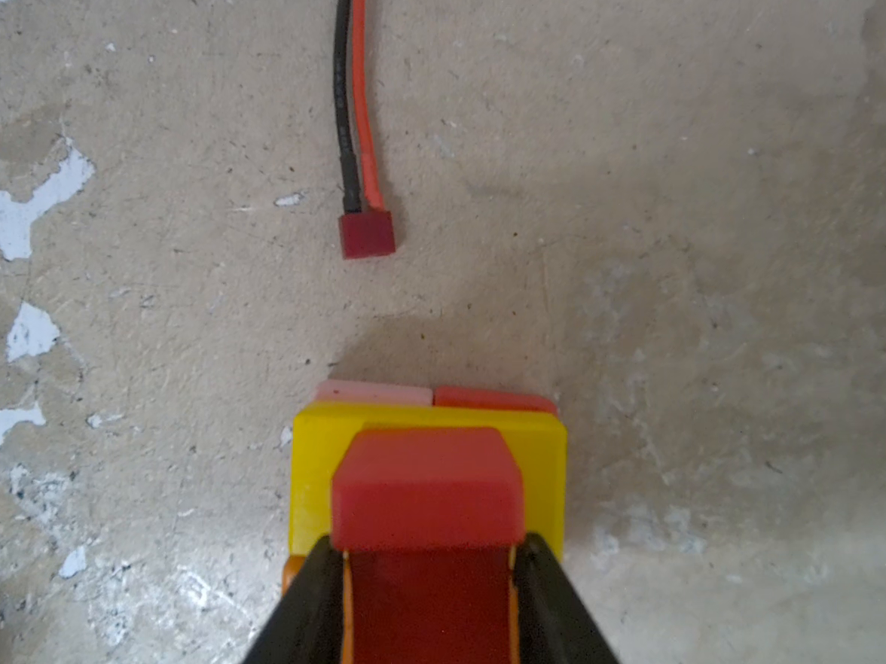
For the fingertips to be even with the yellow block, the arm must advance 22 mm.
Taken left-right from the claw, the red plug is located 13 mm left.
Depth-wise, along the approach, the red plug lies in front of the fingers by 60 mm.
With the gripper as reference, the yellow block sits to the left.
